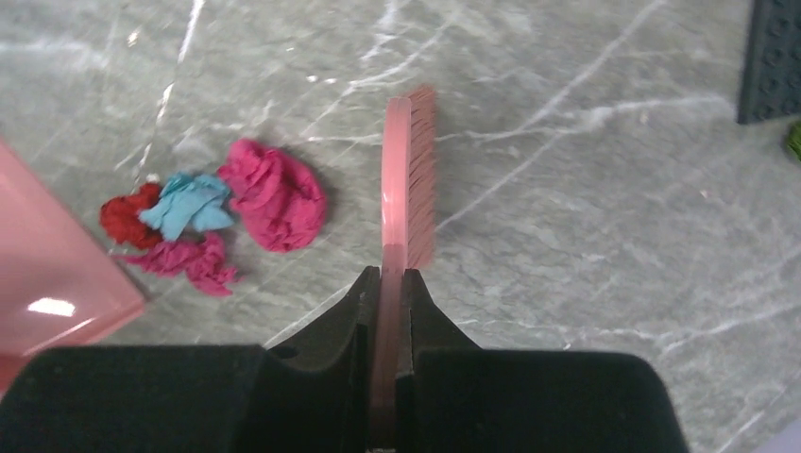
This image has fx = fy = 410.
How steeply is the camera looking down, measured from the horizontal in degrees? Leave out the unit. 65
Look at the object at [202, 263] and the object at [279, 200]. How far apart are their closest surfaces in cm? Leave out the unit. 2.3
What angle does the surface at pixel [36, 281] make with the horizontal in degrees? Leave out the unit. 11
